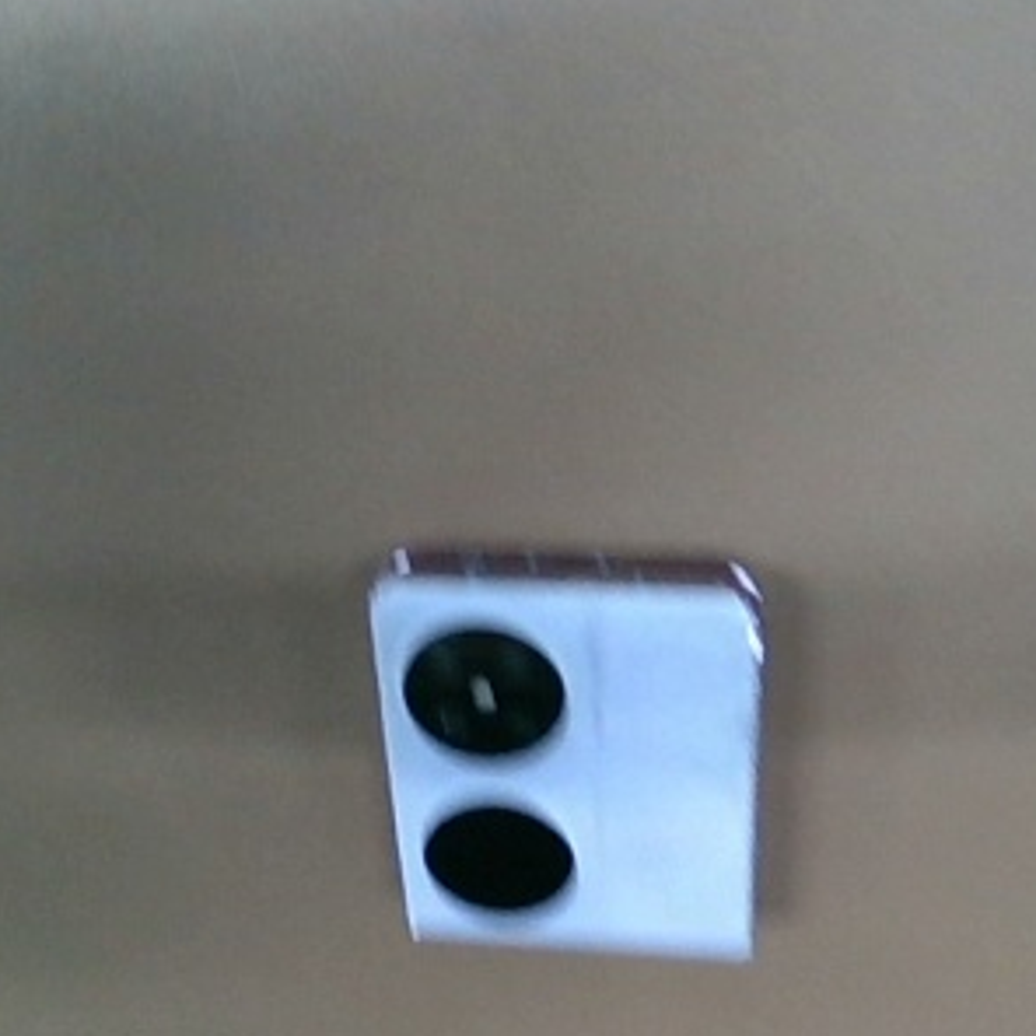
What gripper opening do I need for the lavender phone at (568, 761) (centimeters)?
7.4 cm
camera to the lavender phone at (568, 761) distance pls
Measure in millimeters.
266 mm
